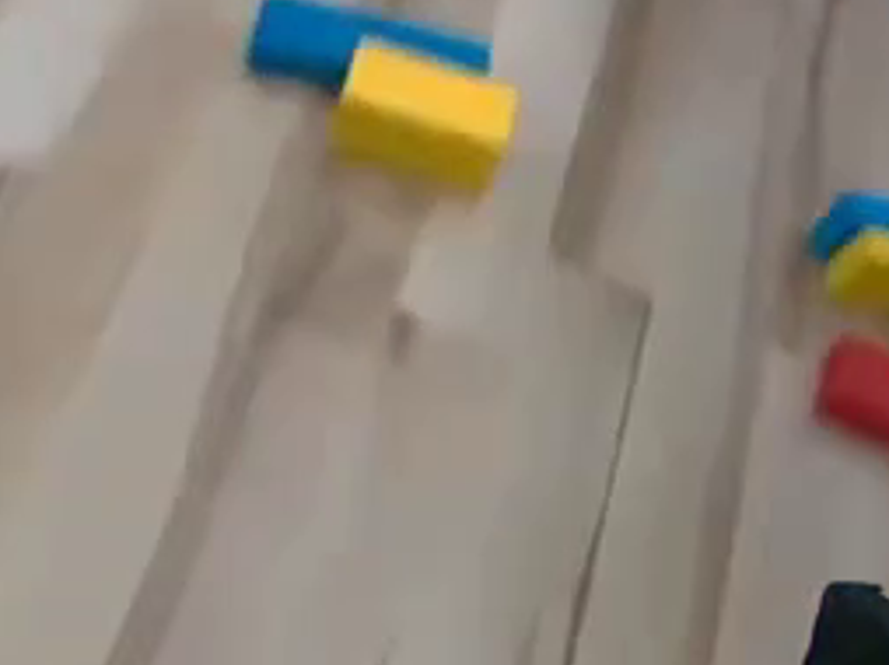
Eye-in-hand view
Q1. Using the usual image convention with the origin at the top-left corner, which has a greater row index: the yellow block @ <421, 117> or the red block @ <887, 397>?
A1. The red block

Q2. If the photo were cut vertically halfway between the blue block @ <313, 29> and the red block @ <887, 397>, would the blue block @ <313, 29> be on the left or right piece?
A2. Left

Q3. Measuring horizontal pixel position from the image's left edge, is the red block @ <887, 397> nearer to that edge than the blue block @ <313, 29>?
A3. No

